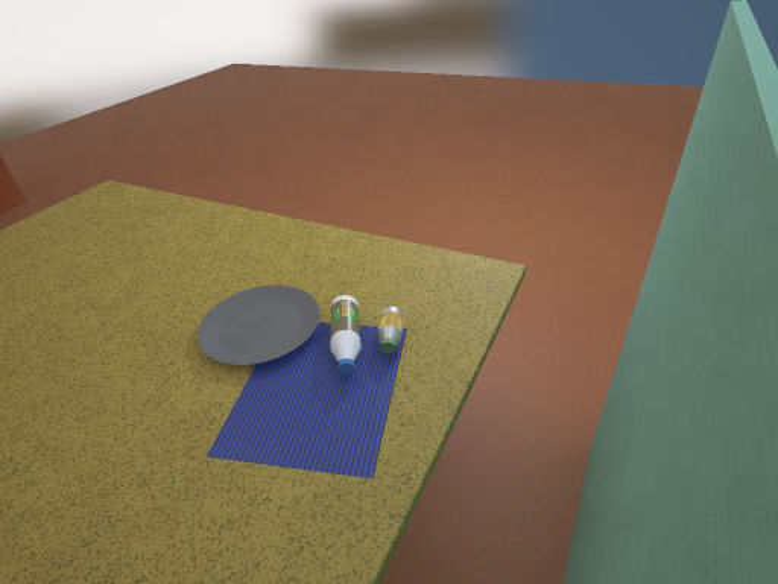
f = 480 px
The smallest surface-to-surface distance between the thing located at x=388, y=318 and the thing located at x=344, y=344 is 1.3 inches.
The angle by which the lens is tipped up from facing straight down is 53 deg.
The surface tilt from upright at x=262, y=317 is 90 deg.
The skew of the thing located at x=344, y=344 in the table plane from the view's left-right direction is 85 deg.
